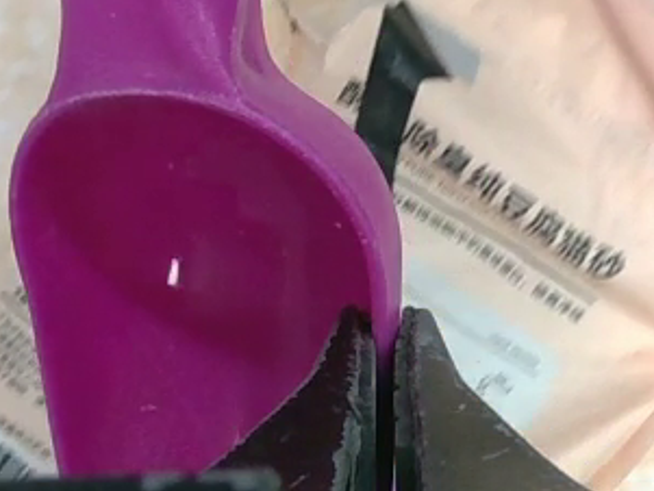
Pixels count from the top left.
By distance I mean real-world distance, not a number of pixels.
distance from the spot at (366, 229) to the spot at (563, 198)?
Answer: 0.189 m
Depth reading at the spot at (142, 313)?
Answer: 0.154 m
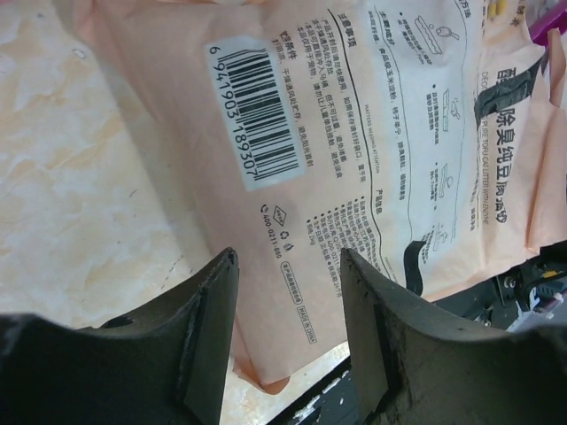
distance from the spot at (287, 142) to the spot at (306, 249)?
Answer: 0.059 m
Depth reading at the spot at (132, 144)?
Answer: 0.205 m
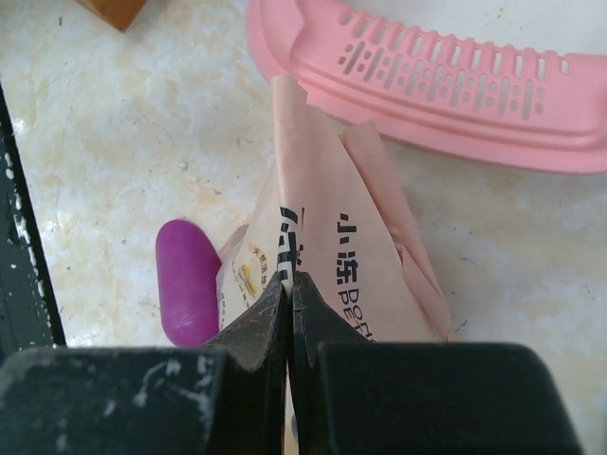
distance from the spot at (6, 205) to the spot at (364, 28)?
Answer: 0.379 m
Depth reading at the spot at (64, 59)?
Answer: 0.380 m
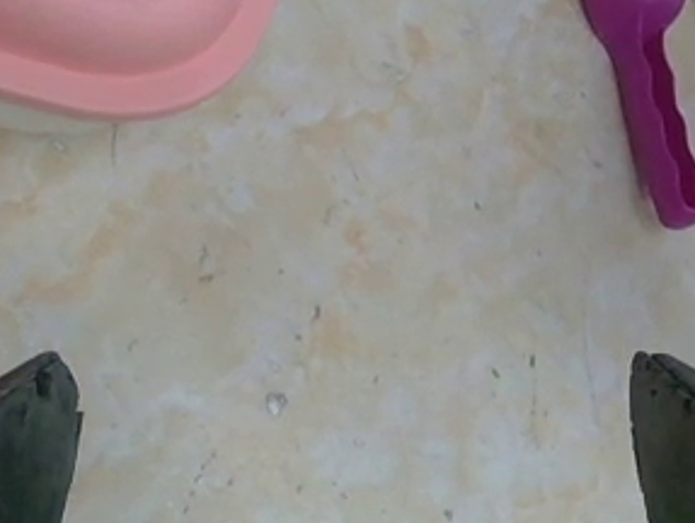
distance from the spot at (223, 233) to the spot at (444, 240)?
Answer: 0.109 m
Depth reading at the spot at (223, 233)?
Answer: 0.382 m
